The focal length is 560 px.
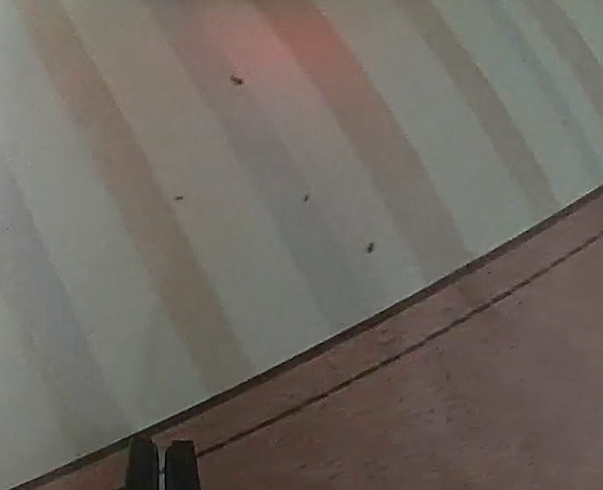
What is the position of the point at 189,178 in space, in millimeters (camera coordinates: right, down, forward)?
(-26, -16, 131)

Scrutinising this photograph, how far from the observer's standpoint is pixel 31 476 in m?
0.113

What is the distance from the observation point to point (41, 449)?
0.377ft

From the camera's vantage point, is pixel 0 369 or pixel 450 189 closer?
pixel 0 369

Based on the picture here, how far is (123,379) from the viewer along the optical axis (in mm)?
120

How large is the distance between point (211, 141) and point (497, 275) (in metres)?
0.078

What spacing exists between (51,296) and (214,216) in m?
0.044

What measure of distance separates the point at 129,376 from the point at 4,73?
90mm

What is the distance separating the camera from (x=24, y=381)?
118 millimetres

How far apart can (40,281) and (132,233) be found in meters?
0.026

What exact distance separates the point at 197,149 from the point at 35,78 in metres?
0.050

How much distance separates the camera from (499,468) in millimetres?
125

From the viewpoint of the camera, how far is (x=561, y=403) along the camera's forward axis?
0.427 feet

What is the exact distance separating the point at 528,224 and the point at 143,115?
4.01 inches

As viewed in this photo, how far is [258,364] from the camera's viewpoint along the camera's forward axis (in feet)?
0.408

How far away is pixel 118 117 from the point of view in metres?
0.133

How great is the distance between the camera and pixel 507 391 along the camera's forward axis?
0.425 ft

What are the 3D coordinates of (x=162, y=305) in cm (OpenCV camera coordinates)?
(-3.2, 1.4, 12.5)

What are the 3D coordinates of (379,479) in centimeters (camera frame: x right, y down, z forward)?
(2.0, 5.3, 12.2)
